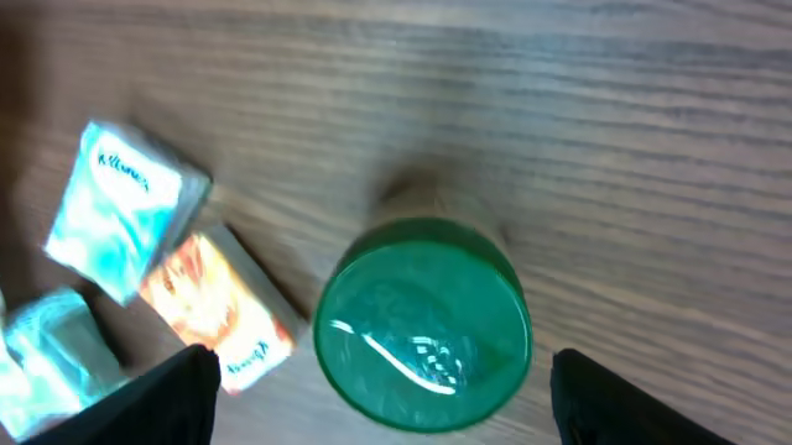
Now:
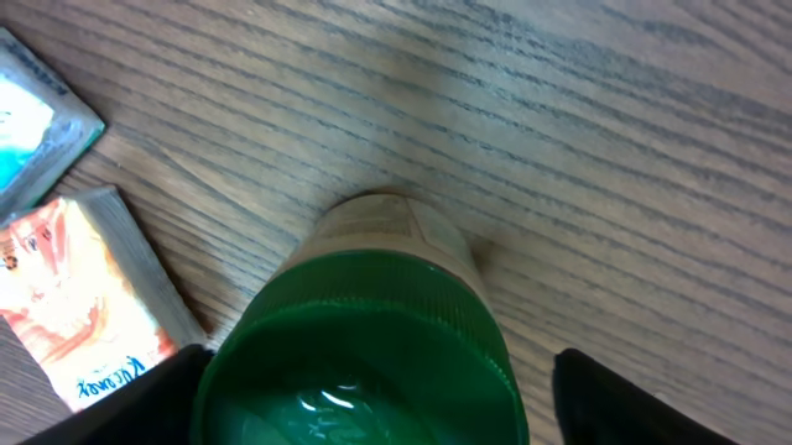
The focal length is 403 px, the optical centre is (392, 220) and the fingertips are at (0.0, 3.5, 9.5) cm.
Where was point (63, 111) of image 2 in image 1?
[186, 175]
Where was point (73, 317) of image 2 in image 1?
[216, 321]
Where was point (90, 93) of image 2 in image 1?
[198, 159]
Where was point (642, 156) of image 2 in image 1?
[617, 110]
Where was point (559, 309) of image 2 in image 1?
[581, 250]
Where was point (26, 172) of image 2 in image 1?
[168, 223]
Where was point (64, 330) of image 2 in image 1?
[212, 332]
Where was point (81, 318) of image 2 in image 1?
[221, 321]
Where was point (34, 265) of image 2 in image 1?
[184, 285]
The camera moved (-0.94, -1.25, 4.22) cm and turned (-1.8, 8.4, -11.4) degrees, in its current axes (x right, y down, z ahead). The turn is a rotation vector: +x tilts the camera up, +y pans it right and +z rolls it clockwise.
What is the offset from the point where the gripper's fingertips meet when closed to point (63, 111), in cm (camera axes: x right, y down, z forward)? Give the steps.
Same point in image 1: (186, 175)
Lens distortion: small
Corrected for the turn = (186, 175) rotated by (1.8, -8.4, 11.4) degrees = (120, 107)
Parallax in x = 120 − 63 = 57 px
Pixels from centre = 120 − 392 = -272 px
Depth = (focal length × move right − pixels from centre × move ahead) / parallax = (403 × (-0.94) − (-272) × 4.22) / 57 = (-378.82 − (-1147.84)) / 57 = 769.02 / 57 = 13.5 cm
Right of the camera ≈ -11.2 cm
Down from the camera ≈ -3.7 cm
Offset = (right, down, depth) − fingertips = (-11.2, -3.7, 13.5) − (0.0, 3.5, 9.5) = (-11.2, -7.2, 4.0) cm
Between the fingers? no
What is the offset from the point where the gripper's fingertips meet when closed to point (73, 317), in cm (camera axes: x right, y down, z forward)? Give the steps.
Same point in image 1: (216, 321)
Lens distortion: small
Corrected for the turn = (216, 321) rotated by (1.8, -8.4, 11.4) degrees = (125, 270)
Parallax in x = 125 − 73 = 52 px
Pixels from centre = 125 − 392 = -267 px
Depth = (focal length × move right − pixels from centre × move ahead) / parallax = (403 × (-0.94) − (-267) × 4.22) / 52 = (-378.82 − (-1126.74)) / 52 = 747.92 / 52 = 14.4 cm
Right of the camera ≈ -11.6 cm
Down from the camera ≈ 3.5 cm
Offset = (right, down, depth) − fingertips = (-11.6, 3.5, 14.4) − (0.0, 3.5, 9.5) = (-11.6, 0.0, 4.9) cm
Between the fingers? no
